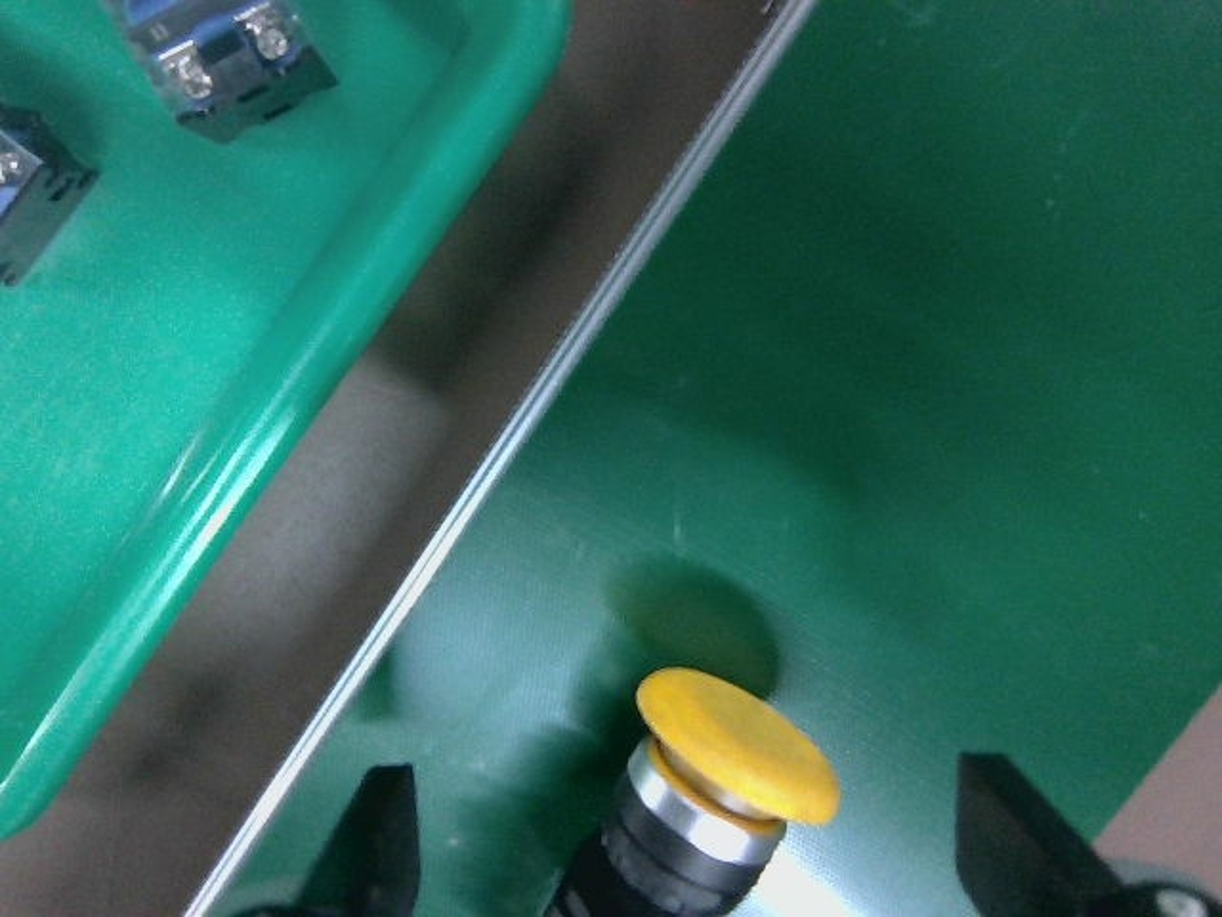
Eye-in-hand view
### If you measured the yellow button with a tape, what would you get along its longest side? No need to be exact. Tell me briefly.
close to 4 cm

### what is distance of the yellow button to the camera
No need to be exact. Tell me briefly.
Somewhere near 15 cm.

